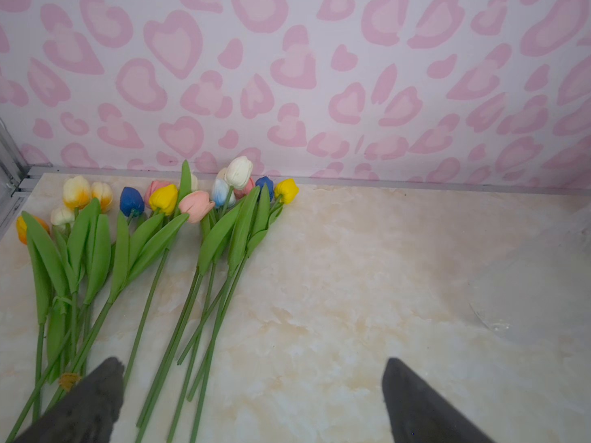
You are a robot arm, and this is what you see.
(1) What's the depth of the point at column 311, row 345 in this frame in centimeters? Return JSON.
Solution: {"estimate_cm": 32.9}
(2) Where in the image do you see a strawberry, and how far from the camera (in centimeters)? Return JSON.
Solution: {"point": null, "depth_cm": null}
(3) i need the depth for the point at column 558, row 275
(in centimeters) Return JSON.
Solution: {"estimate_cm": 30.1}
